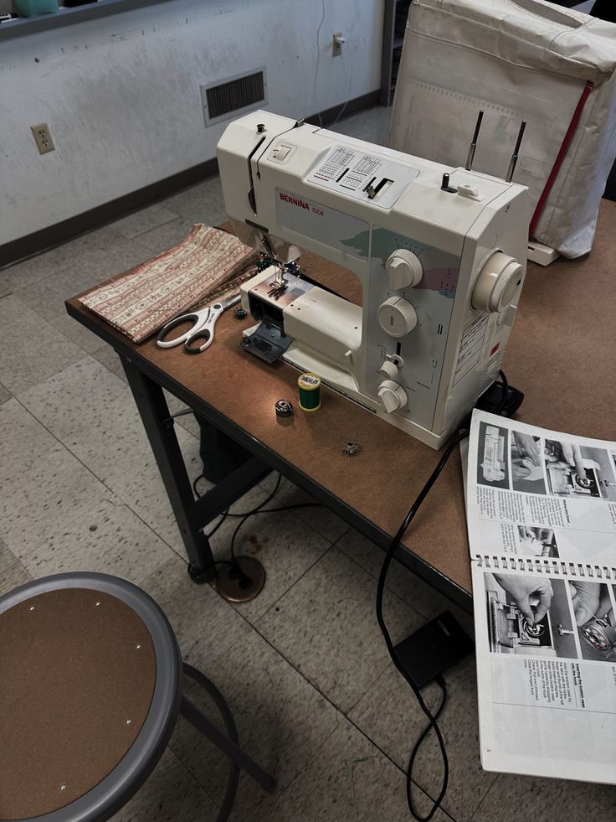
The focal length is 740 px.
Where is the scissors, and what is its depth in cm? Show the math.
Location: (197, 328)
Edge pixels: (161, 348), (239, 298)
Size in pixels = √((239 − 161)² + (348 − 298)²) = 93 px
True size ≈ 15.4 cm
Depth = focal length × true size / size in pixels = 740 × 15.4 / 93 = 122.5 cm
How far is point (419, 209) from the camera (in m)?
0.92
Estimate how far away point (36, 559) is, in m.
1.65
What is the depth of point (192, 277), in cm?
131.8
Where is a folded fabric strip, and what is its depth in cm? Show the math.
Location: (173, 281)
Edge pixels: (101, 317), (250, 248)
Size in pixels = √((250 − 101)² + (317 − 248)²) = 164 px
True size ≈ 29.2 cm
Depth = focal length × true size / size in pixels = 740 × 29.2 / 164 = 131.8 cm
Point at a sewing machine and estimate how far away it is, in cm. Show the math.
Location: (396, 260)
Edge pixels: (230, 124), (491, 380)
Size in pixels = √((491 − 230)² + (380 − 124)²) = 366 px
True size ≈ 50.3 cm
Depth = focal length × true size / size in pixels = 740 × 50.3 / 366 = 101.7 cm
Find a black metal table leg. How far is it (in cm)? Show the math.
Location: (171, 469)
Edge pixels: (127, 359), (207, 580)
Size in pixels = √((207 − 127)² + (580 − 359)²) = 235 px
True size ≈ 44.4 cm
Depth = focal length × true size / size in pixels = 740 × 44.4 / 235 = 139.8 cm
